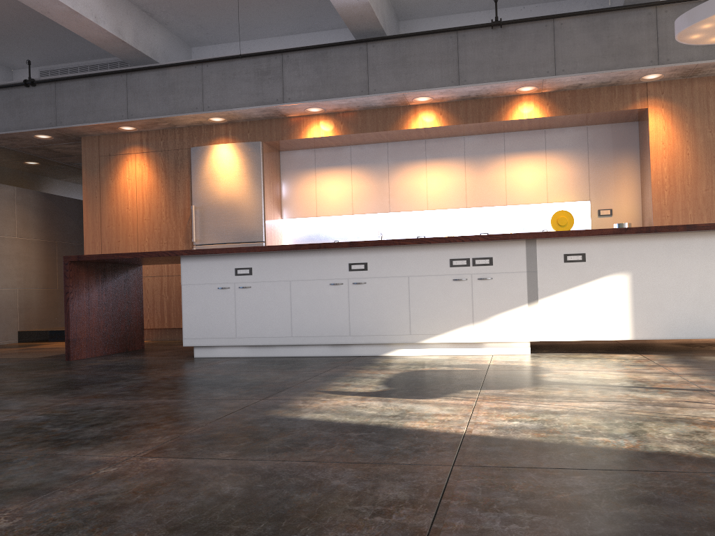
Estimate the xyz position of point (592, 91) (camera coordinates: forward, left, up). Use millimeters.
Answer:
(6833, -2304, 2106)

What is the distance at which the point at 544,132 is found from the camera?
746 centimetres

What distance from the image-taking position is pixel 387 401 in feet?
9.96

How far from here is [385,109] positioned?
7.32m

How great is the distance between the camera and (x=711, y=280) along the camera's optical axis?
4620 millimetres

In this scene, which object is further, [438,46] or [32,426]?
[438,46]

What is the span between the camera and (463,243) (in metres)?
5.01

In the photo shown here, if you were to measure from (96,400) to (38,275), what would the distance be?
6.50 meters

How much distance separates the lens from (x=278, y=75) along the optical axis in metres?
7.09

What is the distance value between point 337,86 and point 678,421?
18.2ft

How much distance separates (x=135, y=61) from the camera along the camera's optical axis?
7.59m

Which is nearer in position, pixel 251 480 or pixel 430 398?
pixel 251 480

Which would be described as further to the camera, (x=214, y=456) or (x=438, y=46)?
(x=438, y=46)

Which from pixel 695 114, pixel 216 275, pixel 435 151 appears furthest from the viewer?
pixel 435 151

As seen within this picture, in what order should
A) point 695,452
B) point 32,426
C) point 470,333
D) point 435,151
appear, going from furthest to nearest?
point 435,151 → point 470,333 → point 32,426 → point 695,452

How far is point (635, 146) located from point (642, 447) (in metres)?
6.00

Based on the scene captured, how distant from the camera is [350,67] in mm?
6907

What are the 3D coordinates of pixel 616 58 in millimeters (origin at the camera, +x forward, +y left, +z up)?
(6314, -2371, 2273)

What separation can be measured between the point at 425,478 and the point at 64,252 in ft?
29.9

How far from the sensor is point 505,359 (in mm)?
4671

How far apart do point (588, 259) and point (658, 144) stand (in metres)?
2.66

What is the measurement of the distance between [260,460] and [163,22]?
721cm

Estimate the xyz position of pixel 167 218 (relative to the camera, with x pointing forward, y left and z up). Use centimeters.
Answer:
(791, 277, 80)
